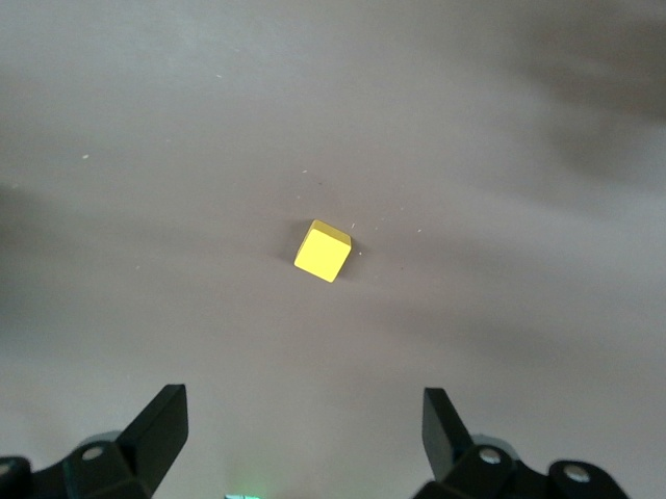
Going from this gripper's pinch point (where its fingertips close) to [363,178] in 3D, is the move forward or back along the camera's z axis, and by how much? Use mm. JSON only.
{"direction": "forward", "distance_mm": 314}

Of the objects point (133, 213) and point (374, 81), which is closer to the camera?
point (374, 81)

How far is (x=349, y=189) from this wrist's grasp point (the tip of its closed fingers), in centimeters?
34.7

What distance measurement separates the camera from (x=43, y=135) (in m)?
0.475

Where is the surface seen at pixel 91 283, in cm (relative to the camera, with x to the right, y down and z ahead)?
(-32.5, 4.3, 53.1)

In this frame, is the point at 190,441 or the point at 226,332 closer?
the point at 226,332

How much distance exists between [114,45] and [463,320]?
1.741 feet

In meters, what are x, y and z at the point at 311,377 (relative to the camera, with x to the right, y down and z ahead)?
(-0.034, 0.178, 0.565)

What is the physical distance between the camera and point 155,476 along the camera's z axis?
12.2 centimetres

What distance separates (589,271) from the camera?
0.504 m

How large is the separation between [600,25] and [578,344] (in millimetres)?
384

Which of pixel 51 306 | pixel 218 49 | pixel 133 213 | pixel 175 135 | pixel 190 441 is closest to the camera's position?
pixel 218 49

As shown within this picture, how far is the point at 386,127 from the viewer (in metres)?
0.460

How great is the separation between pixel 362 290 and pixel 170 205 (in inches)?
10.38

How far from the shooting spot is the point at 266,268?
0.517m

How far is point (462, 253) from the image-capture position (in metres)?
0.502

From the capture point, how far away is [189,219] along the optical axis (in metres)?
0.501

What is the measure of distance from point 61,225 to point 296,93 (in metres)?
0.341

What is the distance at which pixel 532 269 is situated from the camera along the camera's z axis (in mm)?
505

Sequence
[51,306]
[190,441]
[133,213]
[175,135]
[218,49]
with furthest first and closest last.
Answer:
[190,441], [51,306], [133,213], [175,135], [218,49]

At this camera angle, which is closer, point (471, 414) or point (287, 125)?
point (287, 125)

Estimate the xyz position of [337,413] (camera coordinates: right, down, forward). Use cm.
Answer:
(0.3, 23.5, 58.1)

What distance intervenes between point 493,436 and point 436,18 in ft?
1.824

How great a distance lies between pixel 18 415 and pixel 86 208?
360mm

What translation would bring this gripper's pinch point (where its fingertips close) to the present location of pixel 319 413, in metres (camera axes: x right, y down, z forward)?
(-0.012, 0.176, 0.418)

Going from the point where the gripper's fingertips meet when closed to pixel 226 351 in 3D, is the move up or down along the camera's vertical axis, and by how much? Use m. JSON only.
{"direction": "down", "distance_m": 0.080}

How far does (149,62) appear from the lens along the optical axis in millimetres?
447
